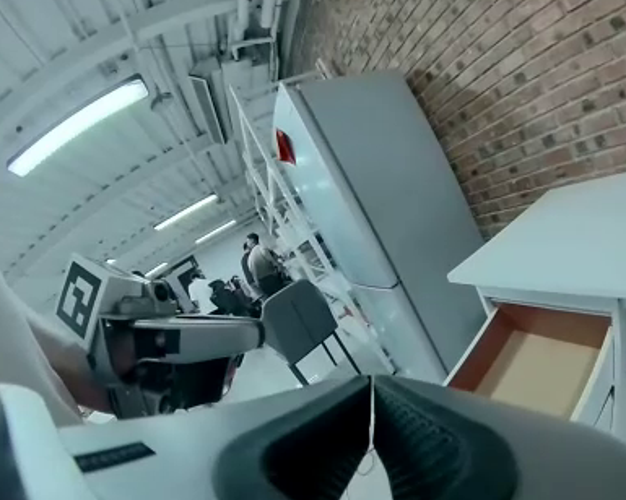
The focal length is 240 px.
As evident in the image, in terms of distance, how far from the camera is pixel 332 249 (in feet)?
4.12

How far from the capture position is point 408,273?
86.5cm

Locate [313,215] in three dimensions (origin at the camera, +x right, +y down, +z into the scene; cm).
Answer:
(-0.3, -17.7, 125.2)

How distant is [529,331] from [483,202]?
0.69 m

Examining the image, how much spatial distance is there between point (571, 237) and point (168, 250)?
506.3 centimetres

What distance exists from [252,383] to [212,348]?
8.613ft

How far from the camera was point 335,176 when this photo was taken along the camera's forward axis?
32.47 inches

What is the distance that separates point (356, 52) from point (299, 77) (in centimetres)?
39.1

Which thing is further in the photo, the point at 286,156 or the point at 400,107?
the point at 286,156

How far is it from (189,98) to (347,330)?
9.311 feet

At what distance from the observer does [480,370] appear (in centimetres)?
47.3

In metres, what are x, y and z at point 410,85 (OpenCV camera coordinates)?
(0.432, -0.805, 0.985)

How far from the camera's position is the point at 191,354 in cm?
18.9

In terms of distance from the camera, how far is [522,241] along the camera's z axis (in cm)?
44.3

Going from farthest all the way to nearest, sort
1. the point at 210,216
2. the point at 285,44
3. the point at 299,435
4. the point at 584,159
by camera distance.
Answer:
the point at 210,216, the point at 285,44, the point at 584,159, the point at 299,435

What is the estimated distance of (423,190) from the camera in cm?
90.2

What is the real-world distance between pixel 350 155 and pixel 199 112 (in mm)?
2629

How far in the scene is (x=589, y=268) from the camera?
0.751ft

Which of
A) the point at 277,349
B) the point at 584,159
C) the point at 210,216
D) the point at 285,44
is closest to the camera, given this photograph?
the point at 584,159

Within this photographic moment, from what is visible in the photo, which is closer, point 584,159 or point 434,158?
point 584,159

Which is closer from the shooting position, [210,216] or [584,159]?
[584,159]

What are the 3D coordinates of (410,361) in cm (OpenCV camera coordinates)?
(46.1, 55.6, 107.7)

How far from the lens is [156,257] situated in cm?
430.9
